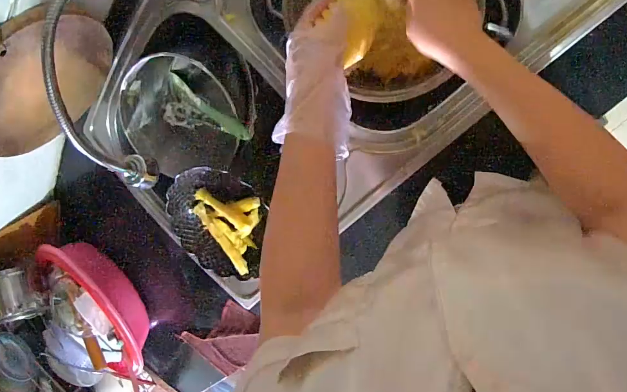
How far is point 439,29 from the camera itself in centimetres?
36.2

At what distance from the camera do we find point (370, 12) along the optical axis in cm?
44.8

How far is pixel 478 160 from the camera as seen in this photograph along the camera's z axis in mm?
447

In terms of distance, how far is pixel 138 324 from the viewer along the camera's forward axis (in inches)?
34.63

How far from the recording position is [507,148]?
430mm

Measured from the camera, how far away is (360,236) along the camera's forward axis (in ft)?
1.779

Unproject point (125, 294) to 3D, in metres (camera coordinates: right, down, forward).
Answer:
(-0.464, 0.229, 0.860)

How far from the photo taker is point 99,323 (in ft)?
2.335

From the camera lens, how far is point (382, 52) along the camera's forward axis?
563mm

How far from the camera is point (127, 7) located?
532mm
